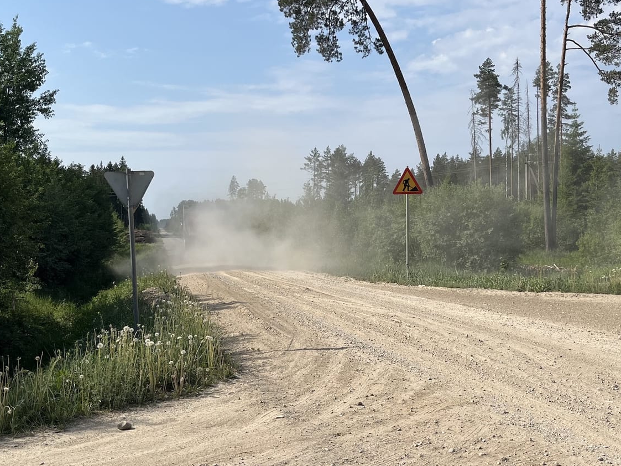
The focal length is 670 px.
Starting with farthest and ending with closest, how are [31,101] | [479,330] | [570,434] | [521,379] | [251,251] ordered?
[251,251] > [31,101] > [479,330] > [521,379] > [570,434]

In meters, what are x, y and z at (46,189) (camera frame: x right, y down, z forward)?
(-12.55, -2.07, 32.87)

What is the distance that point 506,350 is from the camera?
9.75m

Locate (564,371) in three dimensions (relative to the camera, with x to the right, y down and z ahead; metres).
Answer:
(3.25, 1.77, 8.41)

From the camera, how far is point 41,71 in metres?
35.8

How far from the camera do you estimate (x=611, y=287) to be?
15.9m

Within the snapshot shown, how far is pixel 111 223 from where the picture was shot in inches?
1920

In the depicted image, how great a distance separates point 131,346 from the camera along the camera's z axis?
9.28 m

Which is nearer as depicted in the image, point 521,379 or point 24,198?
point 521,379

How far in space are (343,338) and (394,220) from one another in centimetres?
1732

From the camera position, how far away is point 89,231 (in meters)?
41.6

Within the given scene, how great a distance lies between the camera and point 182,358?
350 inches

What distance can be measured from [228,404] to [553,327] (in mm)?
6328

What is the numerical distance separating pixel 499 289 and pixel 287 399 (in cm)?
1109

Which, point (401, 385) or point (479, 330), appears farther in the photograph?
point (479, 330)

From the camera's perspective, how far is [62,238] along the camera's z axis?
3598 cm

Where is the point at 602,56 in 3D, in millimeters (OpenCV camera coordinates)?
(10907, -6561, 24770)

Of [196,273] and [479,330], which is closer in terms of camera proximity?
[479,330]

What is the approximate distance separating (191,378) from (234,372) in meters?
0.76

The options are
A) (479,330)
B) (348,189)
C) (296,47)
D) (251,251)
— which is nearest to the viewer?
(479,330)

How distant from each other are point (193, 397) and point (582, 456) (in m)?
4.75

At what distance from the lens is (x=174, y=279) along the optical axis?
2347cm

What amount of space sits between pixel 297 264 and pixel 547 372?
2682cm
